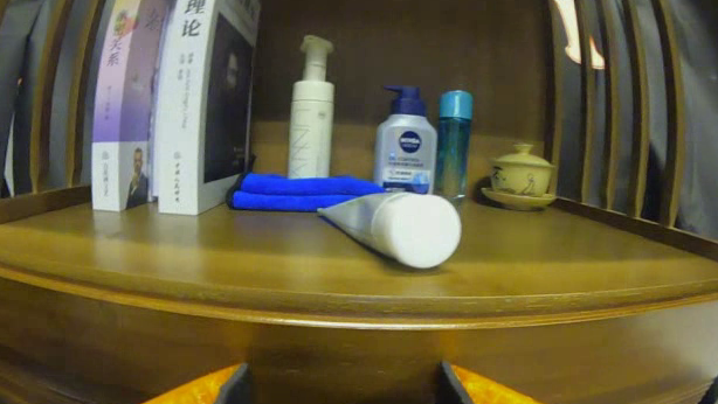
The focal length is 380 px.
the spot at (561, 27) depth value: 16.7 inches
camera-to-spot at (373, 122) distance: 18.9 inches
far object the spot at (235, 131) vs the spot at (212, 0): The spot at (235, 131)
